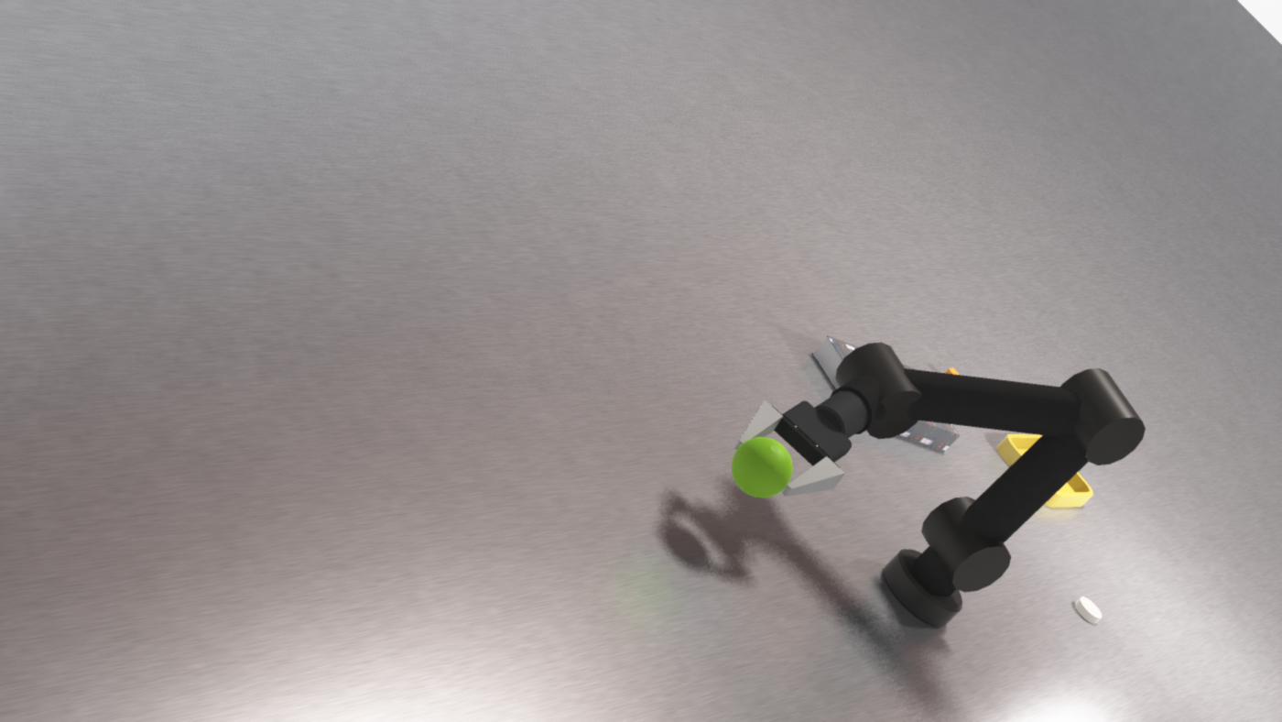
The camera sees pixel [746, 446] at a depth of three hundred forty-one centimetres.
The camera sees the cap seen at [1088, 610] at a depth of four hundred seven centimetres.
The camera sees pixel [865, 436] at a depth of four hundred four centimetres.
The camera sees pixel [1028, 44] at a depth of six hundred thirty-nine centimetres.
